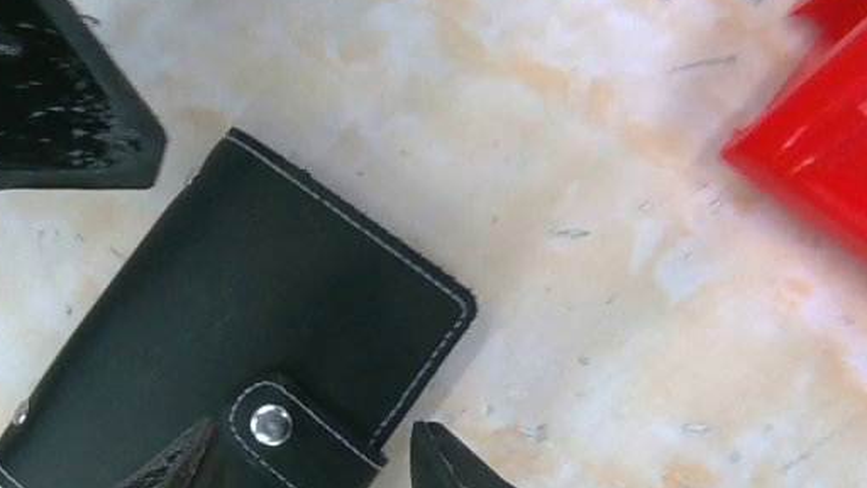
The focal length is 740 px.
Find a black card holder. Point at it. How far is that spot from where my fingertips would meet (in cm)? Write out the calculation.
Where the fingertips would meet: pixel (321, 435), depth ≈ 14.9 cm
Black card holder: pixel (278, 324), depth ≈ 17.8 cm
Ahead = object depth − fingertip depth = 17.8 − 14.9 = 2.9 cm
Right of the fingertips ≈ -1.1 cm
Down from the fingertips ≈ -2.3 cm
Straight-line distance = √(ahead² + right² + down²) = √(2.9² + (-1.1)² + (-2.3)²) = 3.9 cm
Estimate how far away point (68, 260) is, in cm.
19.2
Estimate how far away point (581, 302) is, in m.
0.19
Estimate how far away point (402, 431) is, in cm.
19.4
